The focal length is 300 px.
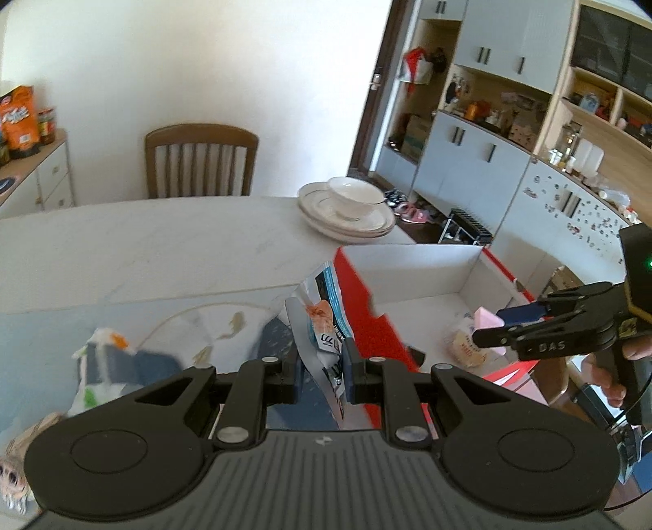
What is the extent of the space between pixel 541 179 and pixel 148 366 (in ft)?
7.062

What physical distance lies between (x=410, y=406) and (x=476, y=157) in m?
2.414

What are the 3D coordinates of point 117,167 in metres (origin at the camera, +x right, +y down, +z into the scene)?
(-0.842, -0.424, 0.991)

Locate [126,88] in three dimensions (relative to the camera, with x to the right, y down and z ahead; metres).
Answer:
(-0.736, -0.685, 0.813)

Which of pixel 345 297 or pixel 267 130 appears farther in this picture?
pixel 267 130

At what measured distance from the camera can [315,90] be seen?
3.712ft

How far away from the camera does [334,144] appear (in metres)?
1.339

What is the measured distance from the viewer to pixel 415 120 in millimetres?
2555

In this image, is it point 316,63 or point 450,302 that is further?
point 316,63

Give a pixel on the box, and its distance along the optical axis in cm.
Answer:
(407, 265), 43.5 cm

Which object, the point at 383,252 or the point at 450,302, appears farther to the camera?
the point at 450,302

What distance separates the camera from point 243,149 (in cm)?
111.1

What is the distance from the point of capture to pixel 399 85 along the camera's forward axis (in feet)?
8.599

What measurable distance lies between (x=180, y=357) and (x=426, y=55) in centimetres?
333.6

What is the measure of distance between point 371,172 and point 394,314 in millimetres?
3016

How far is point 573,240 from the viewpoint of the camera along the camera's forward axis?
4.549 ft

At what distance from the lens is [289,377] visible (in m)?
0.098

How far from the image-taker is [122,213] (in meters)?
0.511

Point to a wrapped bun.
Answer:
[465, 347]
